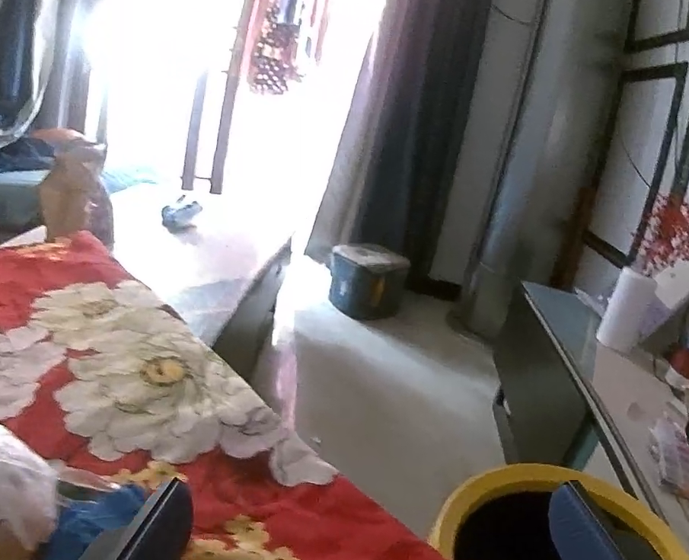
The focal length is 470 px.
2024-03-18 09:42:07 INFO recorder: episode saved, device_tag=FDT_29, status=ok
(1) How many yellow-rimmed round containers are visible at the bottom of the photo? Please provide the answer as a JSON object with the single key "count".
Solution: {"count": 1}
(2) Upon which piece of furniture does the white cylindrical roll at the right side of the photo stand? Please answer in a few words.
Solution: On the low cabinet
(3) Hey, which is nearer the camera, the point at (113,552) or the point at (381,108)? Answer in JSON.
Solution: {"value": "point at (113,552)"}
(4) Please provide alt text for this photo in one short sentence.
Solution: A sunlit room with a red floral cloth in the foreground, dark curtains and a low cabinet along the right side.
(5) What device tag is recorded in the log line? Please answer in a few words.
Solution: FDT_29
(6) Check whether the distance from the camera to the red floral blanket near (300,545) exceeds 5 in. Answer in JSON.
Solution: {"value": true}
